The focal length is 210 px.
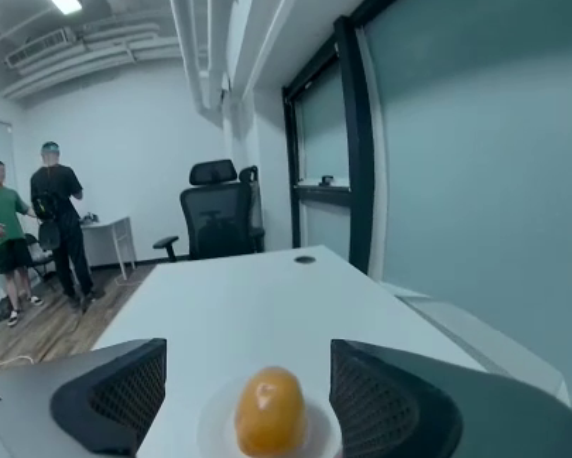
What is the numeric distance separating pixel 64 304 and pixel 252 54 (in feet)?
10.20

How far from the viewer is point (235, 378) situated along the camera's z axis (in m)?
0.26

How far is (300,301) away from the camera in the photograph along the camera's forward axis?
1.501 ft

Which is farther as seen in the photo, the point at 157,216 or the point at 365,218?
the point at 157,216

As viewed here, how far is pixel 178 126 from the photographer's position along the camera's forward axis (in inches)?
97.32

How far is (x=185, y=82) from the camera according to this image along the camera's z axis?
2374 mm

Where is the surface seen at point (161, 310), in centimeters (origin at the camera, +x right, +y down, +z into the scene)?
(-28.1, 18.8, 41.6)

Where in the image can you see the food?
(269, 413)

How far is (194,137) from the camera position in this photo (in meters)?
2.58

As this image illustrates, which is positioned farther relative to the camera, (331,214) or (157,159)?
(157,159)

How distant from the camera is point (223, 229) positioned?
149.1cm

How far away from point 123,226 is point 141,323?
2.84 metres

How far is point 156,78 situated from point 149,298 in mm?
3161

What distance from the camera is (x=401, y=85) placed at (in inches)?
30.31

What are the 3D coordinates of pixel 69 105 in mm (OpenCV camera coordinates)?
(-2912, -1808, 1811)

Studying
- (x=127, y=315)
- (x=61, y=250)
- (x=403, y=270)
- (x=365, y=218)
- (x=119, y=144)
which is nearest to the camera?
(x=127, y=315)

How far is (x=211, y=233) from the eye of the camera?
148.0 centimetres

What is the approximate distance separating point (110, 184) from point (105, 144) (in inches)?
22.06
